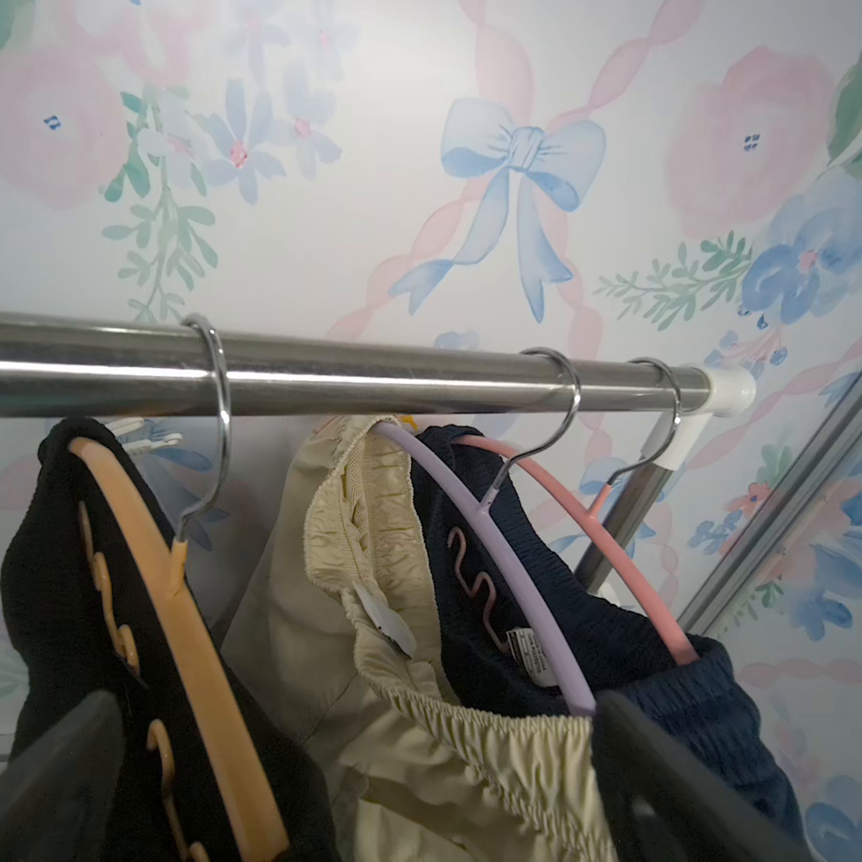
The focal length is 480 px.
Operator: My fingers vs the cream waistband at 358,537: how far apart, left to right?
Robot: 0.5 cm to the left
Operator: Ignoring left-right and up-down, how far ahead of the fingers along the gripper's axis is the cream waistband at 358,537?
Robot: 20.2 cm
